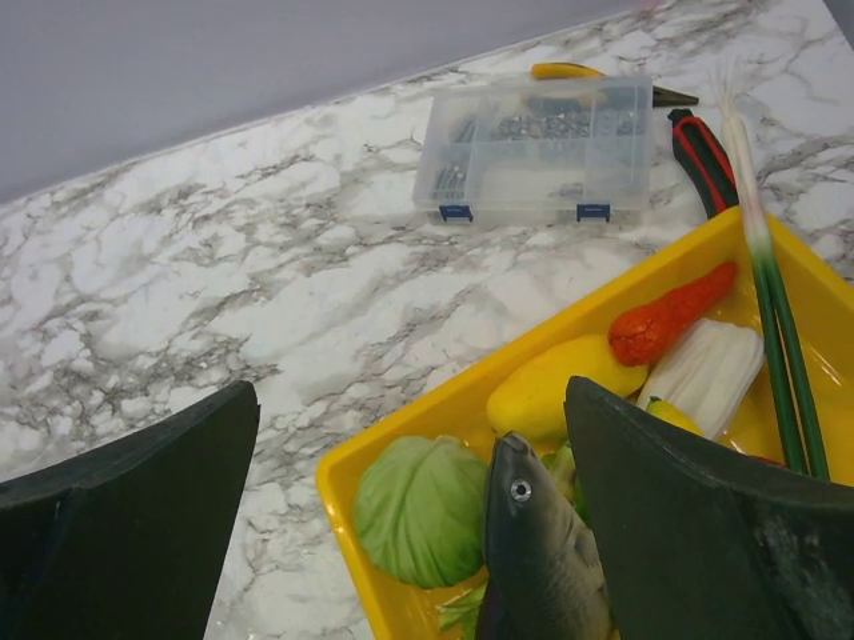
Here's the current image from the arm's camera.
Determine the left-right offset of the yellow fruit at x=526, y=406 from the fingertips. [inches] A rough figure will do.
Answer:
Maybe 3 inches right.
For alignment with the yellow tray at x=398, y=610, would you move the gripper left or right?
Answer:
Left, judging by the image.
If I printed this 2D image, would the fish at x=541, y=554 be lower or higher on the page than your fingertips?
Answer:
The fish at x=541, y=554 is lower in the 2D image.
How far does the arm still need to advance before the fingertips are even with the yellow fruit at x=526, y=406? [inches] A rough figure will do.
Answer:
The yellow fruit at x=526, y=406 is 4 inches ahead.
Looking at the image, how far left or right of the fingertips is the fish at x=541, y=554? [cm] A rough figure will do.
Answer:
That's 6 centimeters right.
